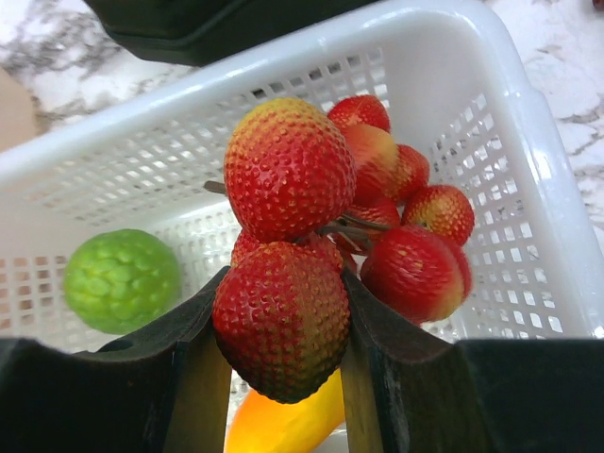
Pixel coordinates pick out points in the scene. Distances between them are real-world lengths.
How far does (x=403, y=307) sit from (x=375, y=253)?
0.96 inches

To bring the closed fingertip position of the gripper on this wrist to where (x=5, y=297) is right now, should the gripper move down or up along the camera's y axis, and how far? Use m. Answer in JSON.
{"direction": "down", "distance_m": 0.027}

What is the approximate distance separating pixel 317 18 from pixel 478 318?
0.714 feet

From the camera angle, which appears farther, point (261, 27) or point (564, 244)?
point (261, 27)

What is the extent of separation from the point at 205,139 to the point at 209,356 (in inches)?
6.10

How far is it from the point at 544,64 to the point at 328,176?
0.23 m

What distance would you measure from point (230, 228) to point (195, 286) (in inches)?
2.11

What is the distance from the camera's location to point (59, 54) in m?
0.35

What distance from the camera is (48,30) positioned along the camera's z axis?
35.7cm

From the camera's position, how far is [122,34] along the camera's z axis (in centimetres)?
19.8

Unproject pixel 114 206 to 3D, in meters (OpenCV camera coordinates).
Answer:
(-0.142, -0.017, 0.275)

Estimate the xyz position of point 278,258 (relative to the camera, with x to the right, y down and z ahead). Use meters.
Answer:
(-0.007, 0.008, 0.106)

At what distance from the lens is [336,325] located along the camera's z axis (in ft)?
0.34

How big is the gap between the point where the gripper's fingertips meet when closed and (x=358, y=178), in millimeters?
50

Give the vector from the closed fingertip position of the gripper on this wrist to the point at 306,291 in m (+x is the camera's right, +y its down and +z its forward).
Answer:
(0.007, -0.003, -0.048)

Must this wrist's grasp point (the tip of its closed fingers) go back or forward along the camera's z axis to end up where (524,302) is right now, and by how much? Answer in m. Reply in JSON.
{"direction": "forward", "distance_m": 0.025}

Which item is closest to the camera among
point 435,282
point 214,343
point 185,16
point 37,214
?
point 214,343

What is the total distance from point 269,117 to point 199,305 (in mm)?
59

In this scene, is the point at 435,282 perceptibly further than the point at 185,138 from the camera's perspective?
No

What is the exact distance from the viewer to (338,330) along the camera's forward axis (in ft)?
0.34

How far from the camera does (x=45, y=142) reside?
0.695 feet

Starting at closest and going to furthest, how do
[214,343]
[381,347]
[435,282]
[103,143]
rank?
[381,347], [214,343], [435,282], [103,143]

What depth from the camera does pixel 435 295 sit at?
143 mm

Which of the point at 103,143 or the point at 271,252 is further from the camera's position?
the point at 103,143

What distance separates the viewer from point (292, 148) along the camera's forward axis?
10.6 cm

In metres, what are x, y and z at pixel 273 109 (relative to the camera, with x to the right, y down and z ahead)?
(-0.010, -0.037, 0.114)

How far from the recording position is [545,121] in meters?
0.15
